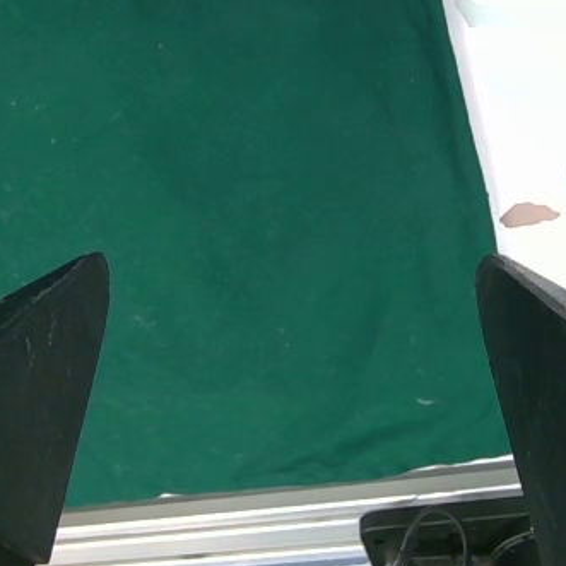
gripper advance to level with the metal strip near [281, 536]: 1.1cm
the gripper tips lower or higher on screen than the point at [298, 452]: higher
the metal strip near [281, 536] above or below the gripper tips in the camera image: below
